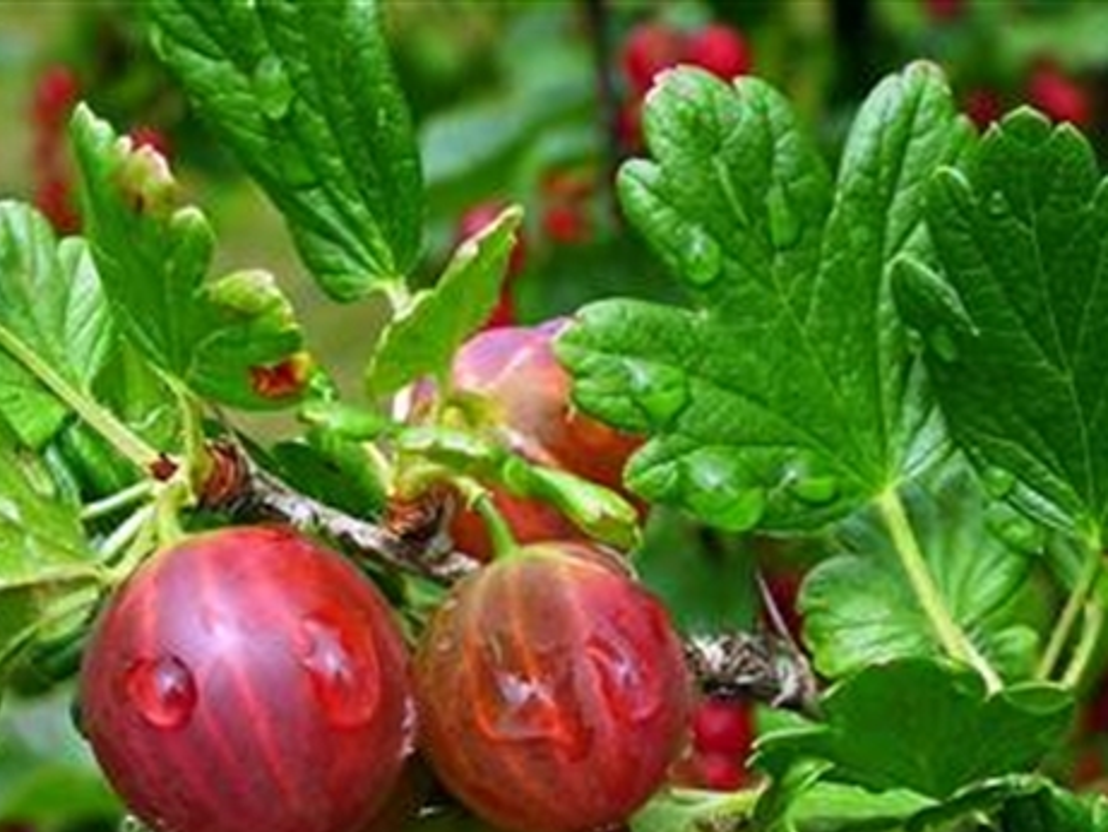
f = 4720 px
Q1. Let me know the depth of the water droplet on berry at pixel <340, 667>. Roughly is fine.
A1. 27 cm

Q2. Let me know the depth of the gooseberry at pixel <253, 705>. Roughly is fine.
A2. 26 cm

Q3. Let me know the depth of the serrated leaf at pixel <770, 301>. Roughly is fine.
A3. 30 cm

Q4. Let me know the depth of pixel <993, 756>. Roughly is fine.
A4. 27 cm

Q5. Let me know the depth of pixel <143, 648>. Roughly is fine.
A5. 26 cm

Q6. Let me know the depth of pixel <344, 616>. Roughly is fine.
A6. 27 cm

